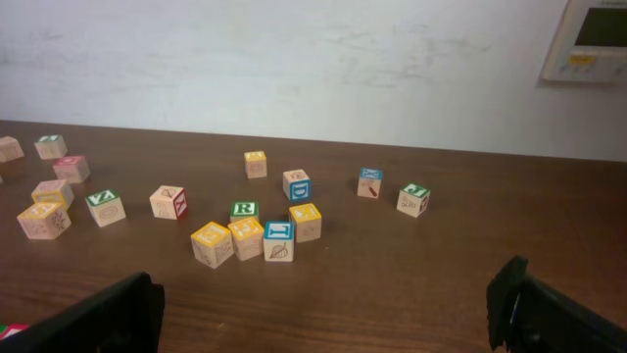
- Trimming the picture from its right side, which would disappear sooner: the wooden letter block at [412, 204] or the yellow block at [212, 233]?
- the wooden letter block
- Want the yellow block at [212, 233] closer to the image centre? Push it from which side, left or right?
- left
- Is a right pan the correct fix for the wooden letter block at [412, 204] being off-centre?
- yes
